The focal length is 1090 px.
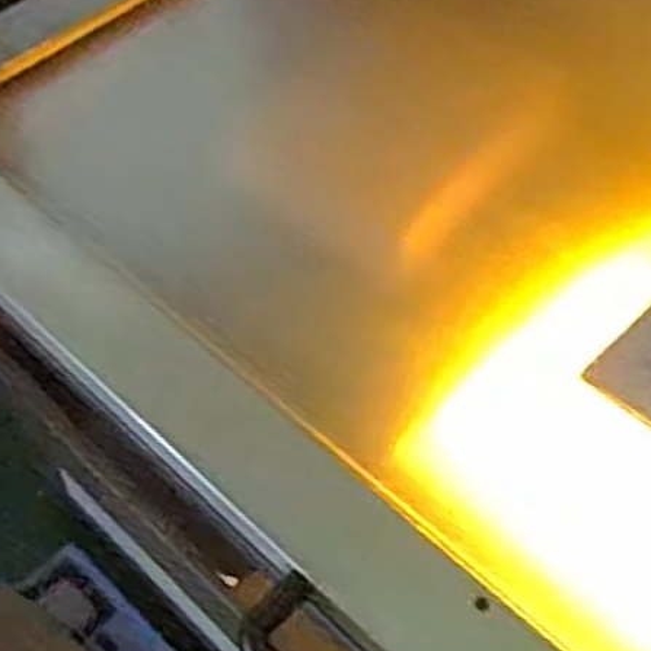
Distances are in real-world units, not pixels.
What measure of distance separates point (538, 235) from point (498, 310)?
0.340 feet

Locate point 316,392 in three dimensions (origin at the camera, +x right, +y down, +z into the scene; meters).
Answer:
(-0.009, 0.063, 1.041)

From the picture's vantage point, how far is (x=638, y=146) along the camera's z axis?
122.9 centimetres

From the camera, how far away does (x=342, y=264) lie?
1.159 m

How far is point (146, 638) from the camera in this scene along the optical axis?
1.515 meters

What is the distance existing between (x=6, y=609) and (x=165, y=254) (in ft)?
2.449

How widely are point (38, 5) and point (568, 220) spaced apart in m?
0.611

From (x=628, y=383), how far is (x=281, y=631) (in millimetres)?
300

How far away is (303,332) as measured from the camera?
1096mm

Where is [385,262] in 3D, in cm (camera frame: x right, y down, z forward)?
(6.3, -6.7, 117.1)

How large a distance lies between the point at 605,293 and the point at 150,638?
78.9 cm

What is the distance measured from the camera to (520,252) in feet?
3.961

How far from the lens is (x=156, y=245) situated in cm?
105.1

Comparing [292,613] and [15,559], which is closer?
[292,613]

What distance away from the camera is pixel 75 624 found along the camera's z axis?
152.8 centimetres

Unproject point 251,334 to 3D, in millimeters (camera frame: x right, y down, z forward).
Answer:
(-74, 8, 1067)

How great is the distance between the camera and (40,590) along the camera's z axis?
5.122 feet

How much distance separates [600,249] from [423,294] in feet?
0.665

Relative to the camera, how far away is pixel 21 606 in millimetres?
1547
